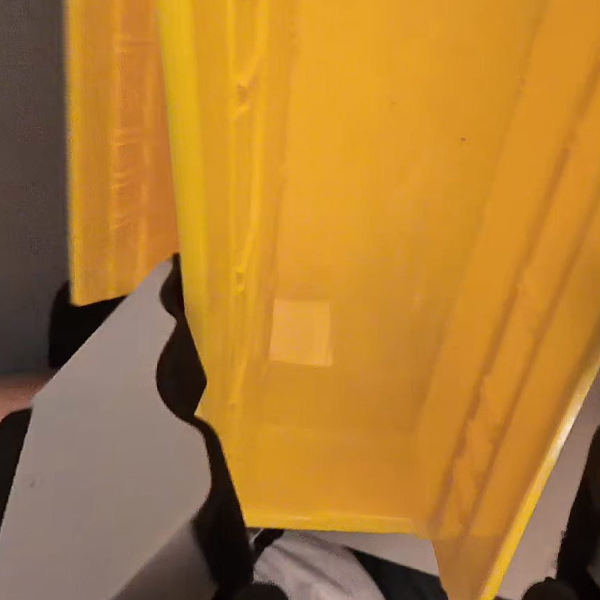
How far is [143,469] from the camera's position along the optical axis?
8.1 cm

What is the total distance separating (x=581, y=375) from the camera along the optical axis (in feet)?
0.405

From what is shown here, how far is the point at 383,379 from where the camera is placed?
260 millimetres

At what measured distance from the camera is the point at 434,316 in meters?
0.236

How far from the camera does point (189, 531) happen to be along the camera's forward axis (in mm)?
72

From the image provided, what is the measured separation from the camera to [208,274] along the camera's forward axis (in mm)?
128

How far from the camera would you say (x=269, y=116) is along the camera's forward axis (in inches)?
6.71

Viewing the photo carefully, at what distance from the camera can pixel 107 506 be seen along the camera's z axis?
0.077 meters
